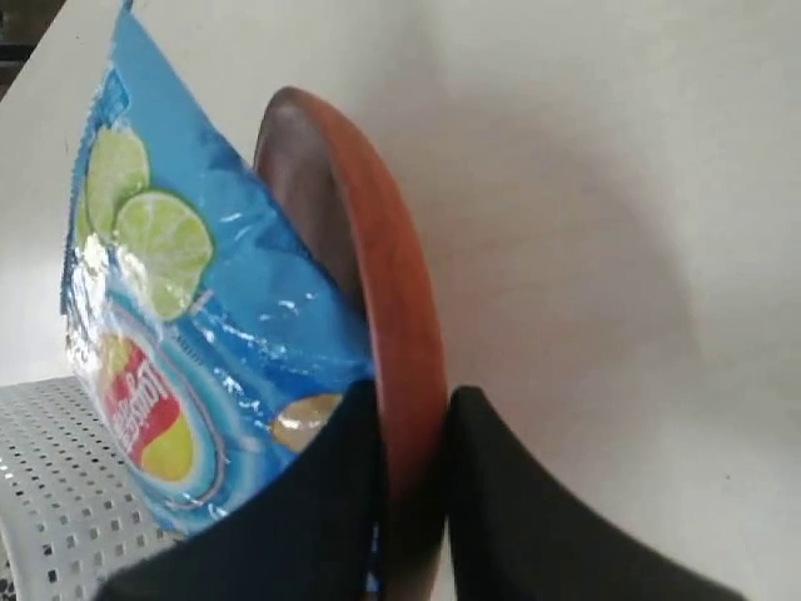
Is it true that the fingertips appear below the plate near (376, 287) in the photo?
yes
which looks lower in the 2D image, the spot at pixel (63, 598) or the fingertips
the spot at pixel (63, 598)
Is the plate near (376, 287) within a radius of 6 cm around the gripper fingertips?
yes
